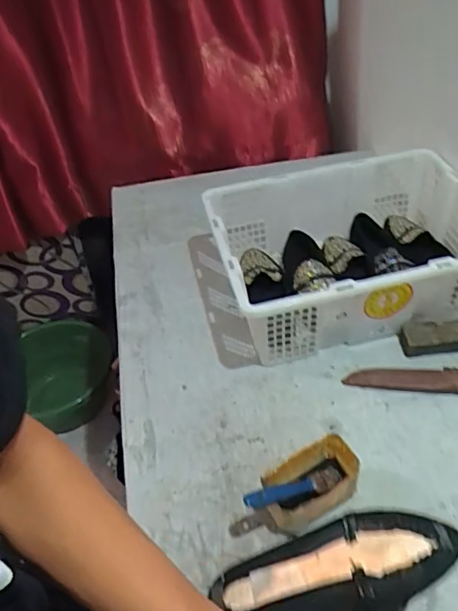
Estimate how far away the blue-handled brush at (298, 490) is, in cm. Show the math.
Edge pixels: (245, 505), (340, 475)
Actual size across the line of sight ≈ 12.6 cm
Size in pixels = sqrt((340 - 245)^2 + (505 - 475)^2) = 100 px
Focal length ≈ 530 px
Distance from the camera = focal length * actual size / size in pixels = 530 * 12.6 / 100 = 66.8 cm
